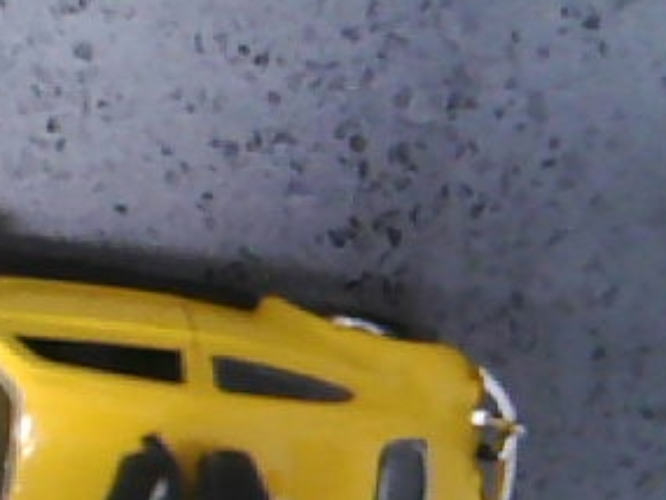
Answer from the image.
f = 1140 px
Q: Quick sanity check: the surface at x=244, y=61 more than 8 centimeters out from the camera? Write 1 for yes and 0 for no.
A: 1
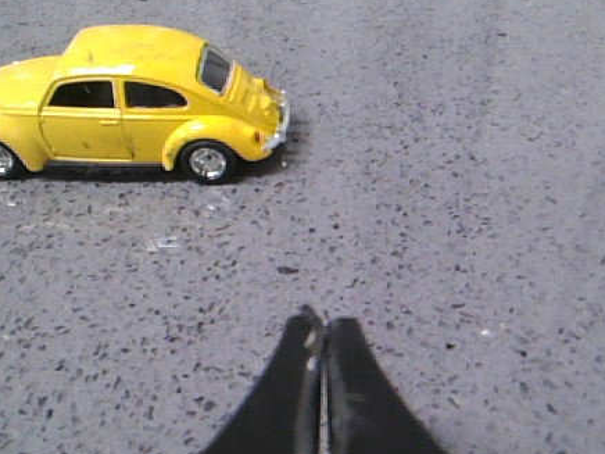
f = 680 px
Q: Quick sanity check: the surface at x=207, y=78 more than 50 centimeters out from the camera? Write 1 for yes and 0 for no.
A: 0
